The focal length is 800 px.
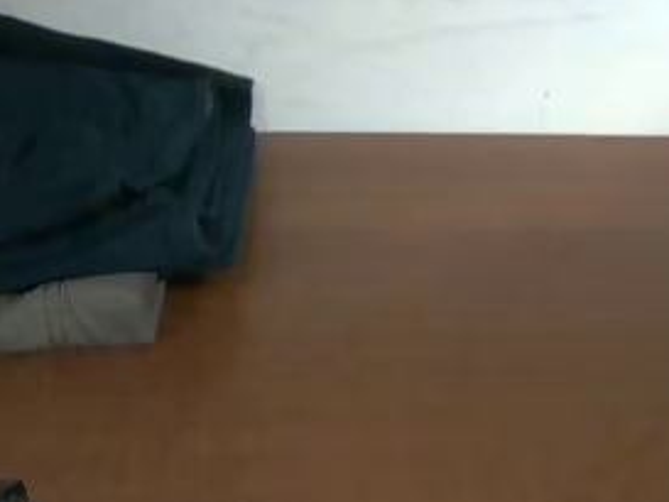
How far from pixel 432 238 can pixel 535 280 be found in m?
0.075

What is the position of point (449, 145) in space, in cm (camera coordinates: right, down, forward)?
(9.1, -8.3, 61.8)

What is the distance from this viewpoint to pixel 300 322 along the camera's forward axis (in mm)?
427

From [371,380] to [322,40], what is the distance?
31.4 cm

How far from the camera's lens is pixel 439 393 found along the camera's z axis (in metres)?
0.374

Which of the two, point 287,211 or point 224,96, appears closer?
point 287,211

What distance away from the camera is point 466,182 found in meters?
0.563

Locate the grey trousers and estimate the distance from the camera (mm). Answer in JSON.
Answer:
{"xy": [13, 319], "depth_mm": 412}

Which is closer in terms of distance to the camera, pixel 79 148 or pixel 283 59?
pixel 79 148

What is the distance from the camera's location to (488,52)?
60.0cm

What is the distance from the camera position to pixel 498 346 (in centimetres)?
40.1

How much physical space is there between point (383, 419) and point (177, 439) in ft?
0.294

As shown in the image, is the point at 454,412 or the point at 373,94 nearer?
the point at 454,412

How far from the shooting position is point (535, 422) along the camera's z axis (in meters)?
0.353

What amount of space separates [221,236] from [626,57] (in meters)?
0.352

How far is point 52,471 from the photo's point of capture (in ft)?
1.127

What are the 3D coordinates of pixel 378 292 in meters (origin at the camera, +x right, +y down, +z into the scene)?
(0.026, 0.023, 0.447)

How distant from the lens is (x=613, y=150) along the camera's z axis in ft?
1.981
